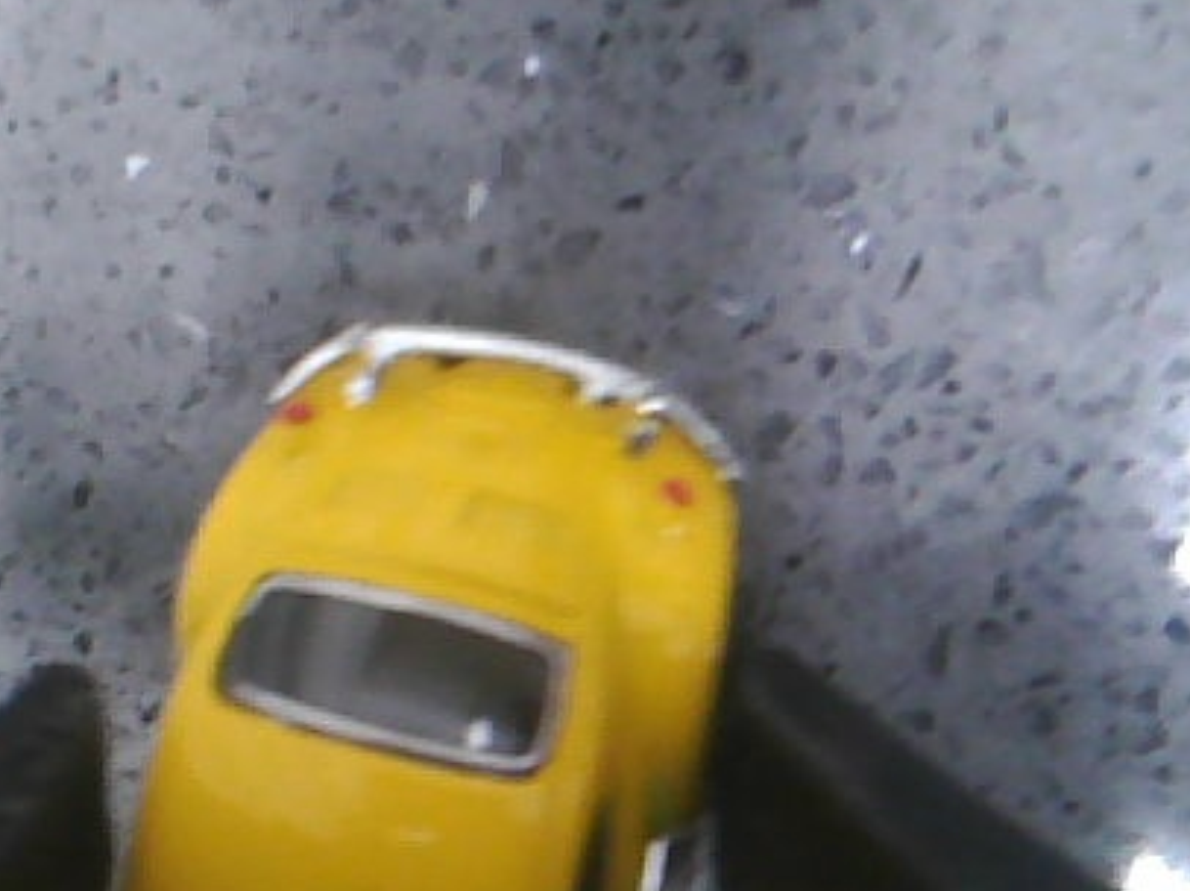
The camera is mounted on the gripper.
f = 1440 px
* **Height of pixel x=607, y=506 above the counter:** 0.9 inches
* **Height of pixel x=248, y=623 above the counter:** 1.6 inches
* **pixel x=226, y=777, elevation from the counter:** 1.8 inches
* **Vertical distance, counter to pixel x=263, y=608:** 1.6 inches
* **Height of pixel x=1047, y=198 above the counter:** 0.0 inches
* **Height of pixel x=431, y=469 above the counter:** 1.1 inches
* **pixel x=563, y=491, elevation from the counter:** 1.0 inches
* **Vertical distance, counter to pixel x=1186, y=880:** 0.0 inches
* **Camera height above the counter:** 5.0 inches
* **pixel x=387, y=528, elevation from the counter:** 1.3 inches
